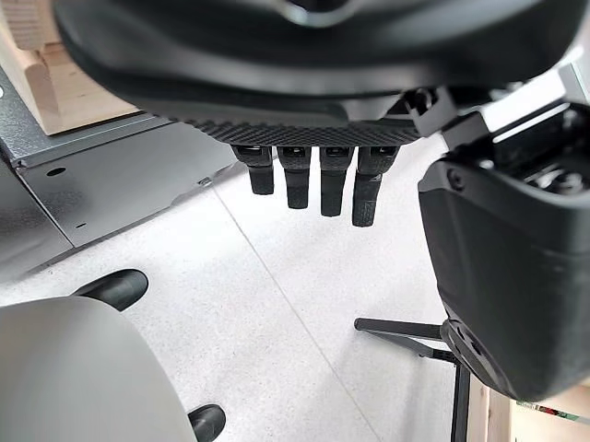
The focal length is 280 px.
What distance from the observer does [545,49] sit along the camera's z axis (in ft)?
0.156

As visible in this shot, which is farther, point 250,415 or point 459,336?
point 250,415

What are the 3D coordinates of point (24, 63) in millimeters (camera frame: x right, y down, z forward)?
(-118, -69, 114)

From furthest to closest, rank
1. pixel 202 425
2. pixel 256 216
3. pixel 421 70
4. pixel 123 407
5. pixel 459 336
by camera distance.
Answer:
pixel 256 216, pixel 202 425, pixel 123 407, pixel 459 336, pixel 421 70

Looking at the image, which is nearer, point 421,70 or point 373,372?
point 421,70

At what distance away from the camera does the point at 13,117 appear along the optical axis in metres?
0.150

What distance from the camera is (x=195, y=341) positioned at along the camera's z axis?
21.29 inches

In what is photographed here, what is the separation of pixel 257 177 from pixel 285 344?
21.93 inches

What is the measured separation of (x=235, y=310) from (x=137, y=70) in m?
0.593

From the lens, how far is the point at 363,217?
0.577 feet

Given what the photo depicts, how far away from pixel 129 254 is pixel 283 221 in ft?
1.088

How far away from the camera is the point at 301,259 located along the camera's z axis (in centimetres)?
70.4

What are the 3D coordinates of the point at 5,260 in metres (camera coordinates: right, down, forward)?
(-0.307, 0.031, 0.280)

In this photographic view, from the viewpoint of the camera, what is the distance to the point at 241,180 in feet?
2.193

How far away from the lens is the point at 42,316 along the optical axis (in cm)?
18.2

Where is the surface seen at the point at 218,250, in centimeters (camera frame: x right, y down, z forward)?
(-19.3, 4.2, 60.3)

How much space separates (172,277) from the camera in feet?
1.792

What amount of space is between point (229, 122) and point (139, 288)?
0.517 metres

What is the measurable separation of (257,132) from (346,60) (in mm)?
38

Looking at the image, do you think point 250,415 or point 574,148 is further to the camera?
point 250,415

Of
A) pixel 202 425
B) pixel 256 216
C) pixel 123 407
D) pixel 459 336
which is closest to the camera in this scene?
pixel 459 336

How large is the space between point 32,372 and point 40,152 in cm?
12.4

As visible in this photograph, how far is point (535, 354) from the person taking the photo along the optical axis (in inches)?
2.71
